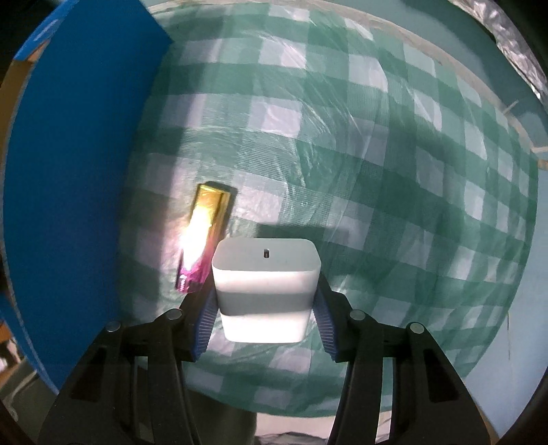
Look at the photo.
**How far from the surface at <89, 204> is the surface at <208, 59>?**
0.14 meters

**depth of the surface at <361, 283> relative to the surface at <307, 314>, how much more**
0.03 meters

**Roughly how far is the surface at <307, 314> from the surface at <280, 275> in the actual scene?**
0.03 meters

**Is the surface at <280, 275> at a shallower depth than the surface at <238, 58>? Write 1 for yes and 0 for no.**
1

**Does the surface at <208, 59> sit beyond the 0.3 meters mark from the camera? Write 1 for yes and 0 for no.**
0

